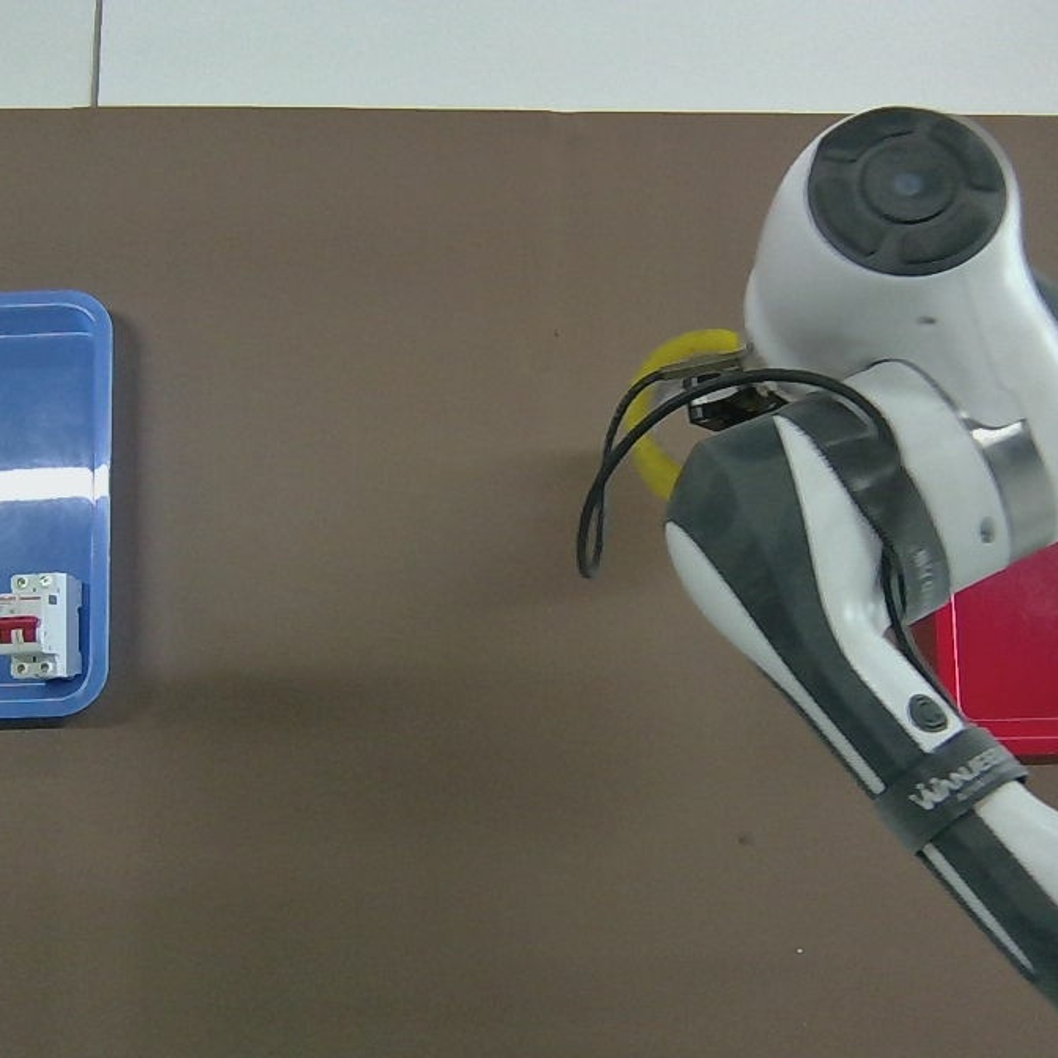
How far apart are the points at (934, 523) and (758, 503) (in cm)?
6.3
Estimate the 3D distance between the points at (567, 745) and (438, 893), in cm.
15.1
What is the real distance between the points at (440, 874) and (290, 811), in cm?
12.6
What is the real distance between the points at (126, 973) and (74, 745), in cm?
17.8
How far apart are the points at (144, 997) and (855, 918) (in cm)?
54.5
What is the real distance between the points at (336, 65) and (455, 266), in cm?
20.7
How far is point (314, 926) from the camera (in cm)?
82.5
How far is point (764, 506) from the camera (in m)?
0.394
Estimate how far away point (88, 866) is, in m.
0.820
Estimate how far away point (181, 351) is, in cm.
87.9
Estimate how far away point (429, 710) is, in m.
0.844
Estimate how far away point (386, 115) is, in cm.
89.6
